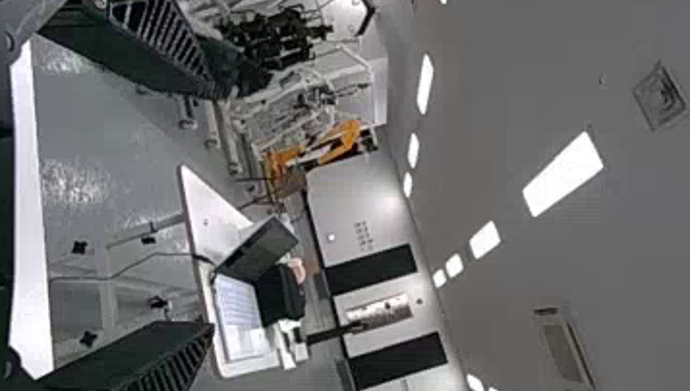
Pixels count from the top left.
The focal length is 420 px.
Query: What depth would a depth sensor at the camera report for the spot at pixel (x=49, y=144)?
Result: 1.89m
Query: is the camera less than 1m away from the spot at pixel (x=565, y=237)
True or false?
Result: False
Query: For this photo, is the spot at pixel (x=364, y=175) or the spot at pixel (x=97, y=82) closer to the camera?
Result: The spot at pixel (x=97, y=82)
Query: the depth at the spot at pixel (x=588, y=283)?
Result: 3.17m
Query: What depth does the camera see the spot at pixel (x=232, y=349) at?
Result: 1.13m
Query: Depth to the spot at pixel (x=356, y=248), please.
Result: 7.83m
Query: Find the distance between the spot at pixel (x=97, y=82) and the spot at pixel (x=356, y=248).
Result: 5.84m
